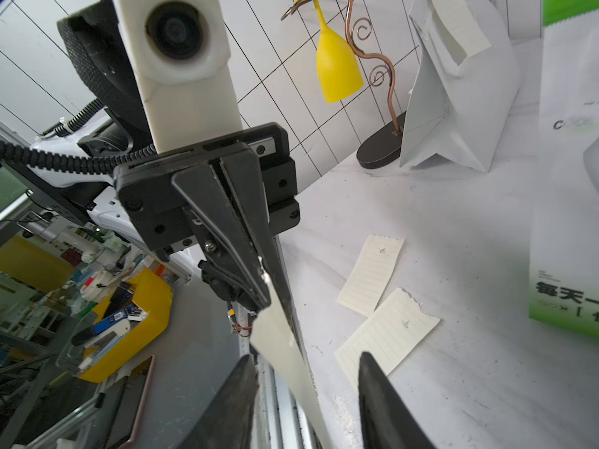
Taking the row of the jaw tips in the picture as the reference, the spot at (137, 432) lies below it.
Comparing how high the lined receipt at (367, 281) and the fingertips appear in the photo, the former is higher.
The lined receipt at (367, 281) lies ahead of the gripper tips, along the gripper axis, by 26 cm.
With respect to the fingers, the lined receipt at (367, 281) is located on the right.
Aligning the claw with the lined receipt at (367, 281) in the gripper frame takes 10 cm right and 16 cm down.
